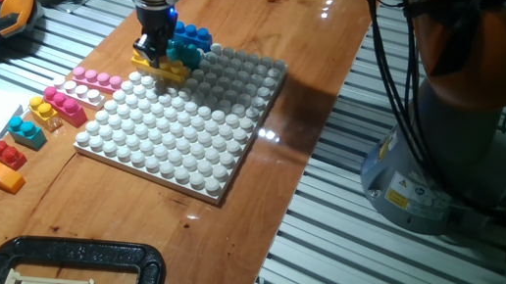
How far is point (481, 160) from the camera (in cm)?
65.4
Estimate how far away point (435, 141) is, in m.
0.660
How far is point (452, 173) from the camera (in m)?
0.666
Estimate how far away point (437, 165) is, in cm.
66.5
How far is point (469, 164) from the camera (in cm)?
65.3
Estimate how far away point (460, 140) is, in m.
0.651
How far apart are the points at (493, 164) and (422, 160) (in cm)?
10.3
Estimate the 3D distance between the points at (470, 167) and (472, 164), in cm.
0.7
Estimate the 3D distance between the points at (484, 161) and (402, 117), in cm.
12.8
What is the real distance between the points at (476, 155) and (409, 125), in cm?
9.8
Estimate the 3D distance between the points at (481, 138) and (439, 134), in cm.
5.6
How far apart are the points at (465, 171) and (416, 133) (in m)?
0.087
